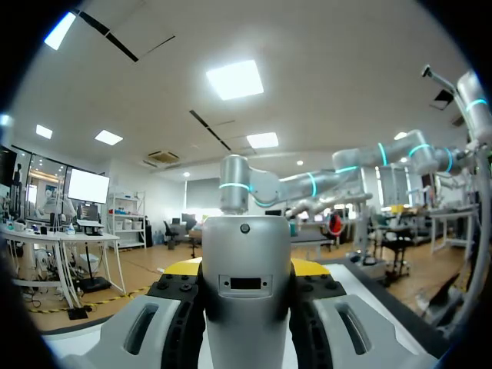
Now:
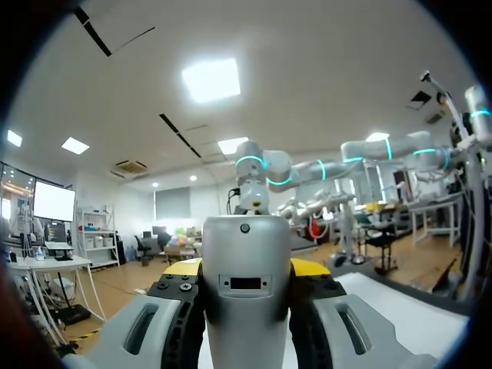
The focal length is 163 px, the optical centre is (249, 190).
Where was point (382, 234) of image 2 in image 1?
[398, 238]
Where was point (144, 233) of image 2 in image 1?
[174, 219]
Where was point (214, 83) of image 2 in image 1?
[237, 83]
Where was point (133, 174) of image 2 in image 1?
[165, 164]
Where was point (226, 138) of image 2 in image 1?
[254, 133]
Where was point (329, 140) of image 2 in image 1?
[355, 137]
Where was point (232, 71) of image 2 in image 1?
[253, 71]
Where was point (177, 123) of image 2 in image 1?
[206, 118]
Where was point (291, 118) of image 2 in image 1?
[316, 115]
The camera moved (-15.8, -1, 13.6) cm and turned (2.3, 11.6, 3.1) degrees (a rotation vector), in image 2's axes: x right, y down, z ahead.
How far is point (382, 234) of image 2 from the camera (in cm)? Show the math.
Match in image 1: (398, 238)
Lens distortion: too large to triangulate
Depth ≈ 187.4 cm
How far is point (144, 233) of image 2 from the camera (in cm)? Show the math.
Match in image 1: (174, 219)
Lens distortion: too large to triangulate
Depth ≈ 447.2 cm
